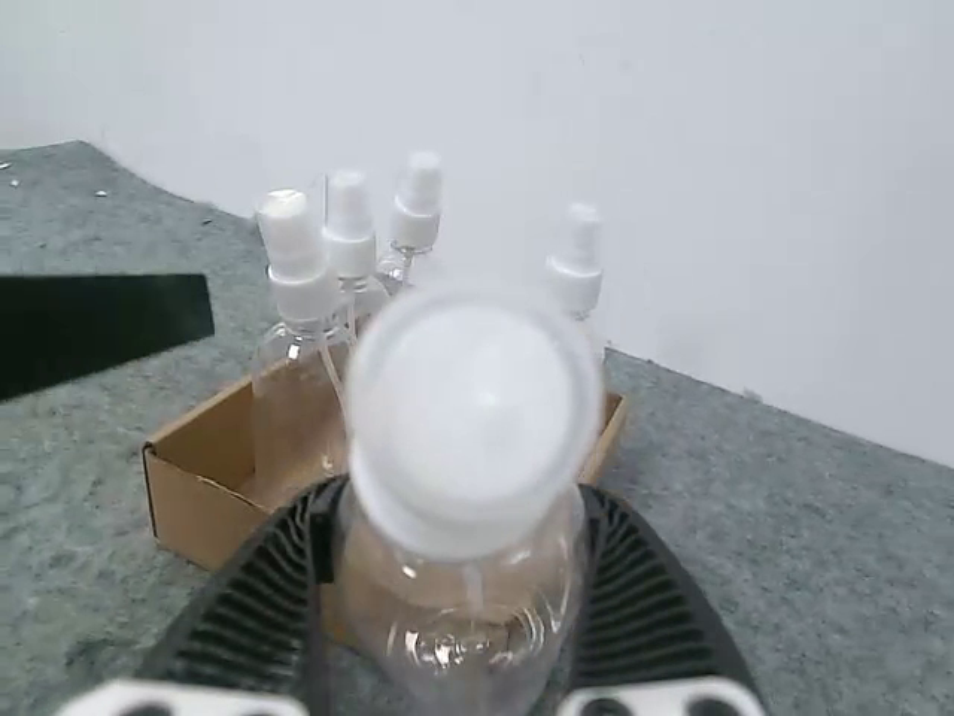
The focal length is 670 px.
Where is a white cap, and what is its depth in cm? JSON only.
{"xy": [415, 217], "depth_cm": 30.2}
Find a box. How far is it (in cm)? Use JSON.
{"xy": [200, 458], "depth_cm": 27.9}
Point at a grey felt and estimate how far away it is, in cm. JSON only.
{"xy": [813, 533], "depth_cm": 34.4}
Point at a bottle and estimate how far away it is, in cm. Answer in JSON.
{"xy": [436, 476], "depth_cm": 8.2}
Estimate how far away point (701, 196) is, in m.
0.413
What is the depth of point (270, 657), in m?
0.087
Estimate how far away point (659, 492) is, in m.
0.353
